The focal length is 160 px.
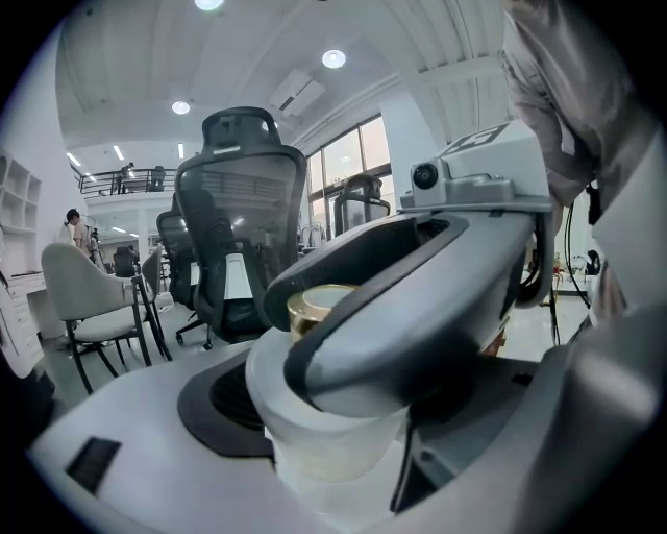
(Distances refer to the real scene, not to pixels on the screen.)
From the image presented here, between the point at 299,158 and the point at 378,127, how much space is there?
4725 millimetres

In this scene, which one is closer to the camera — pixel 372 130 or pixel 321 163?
pixel 372 130

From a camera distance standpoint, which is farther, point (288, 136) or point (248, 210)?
point (288, 136)

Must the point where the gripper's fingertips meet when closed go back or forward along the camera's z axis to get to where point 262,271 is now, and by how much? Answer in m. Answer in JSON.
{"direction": "forward", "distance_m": 0.435}

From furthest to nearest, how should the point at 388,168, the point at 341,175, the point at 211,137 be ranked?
the point at 341,175 > the point at 388,168 > the point at 211,137

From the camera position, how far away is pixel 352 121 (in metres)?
3.677

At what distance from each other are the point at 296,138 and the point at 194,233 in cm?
576.5

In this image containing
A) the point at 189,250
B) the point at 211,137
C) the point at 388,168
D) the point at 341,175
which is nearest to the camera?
the point at 211,137

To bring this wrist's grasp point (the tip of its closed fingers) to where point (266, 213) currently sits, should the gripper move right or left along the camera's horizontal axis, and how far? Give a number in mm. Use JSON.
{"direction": "left", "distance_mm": 249}

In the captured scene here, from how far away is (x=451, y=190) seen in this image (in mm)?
95

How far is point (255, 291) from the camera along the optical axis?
50.2 centimetres

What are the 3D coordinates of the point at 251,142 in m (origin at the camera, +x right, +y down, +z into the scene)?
(-0.277, -0.416, 0.420)

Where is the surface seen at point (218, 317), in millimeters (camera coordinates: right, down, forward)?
(-399, 185, 461)

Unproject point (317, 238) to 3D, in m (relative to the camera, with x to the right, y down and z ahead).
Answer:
(-0.483, -0.801, 4.741)

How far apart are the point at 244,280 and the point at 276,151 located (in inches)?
17.70

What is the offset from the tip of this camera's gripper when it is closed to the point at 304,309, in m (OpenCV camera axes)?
(-0.018, -0.038, -0.057)

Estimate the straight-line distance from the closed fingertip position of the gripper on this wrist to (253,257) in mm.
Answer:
501

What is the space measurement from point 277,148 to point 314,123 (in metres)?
5.164

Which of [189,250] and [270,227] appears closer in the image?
[270,227]

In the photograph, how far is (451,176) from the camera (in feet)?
0.320

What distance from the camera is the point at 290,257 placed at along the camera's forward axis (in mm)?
594

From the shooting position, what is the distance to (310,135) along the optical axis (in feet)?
13.684

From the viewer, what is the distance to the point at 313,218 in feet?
18.414

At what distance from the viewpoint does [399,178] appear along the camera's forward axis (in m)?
3.060

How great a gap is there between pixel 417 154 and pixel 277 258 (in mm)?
3660

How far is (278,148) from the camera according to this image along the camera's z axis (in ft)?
1.468

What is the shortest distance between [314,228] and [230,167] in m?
4.419
